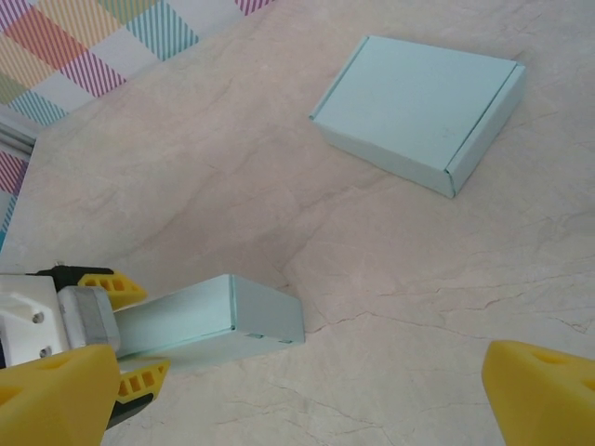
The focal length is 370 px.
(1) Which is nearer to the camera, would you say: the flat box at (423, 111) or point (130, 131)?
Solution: Should be the flat box at (423, 111).
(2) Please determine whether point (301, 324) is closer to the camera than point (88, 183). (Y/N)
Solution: Y
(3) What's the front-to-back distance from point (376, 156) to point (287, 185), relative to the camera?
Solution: 6.7 cm, approximately.
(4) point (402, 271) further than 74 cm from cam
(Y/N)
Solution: N
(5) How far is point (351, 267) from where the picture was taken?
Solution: Approximately 32.9 cm.
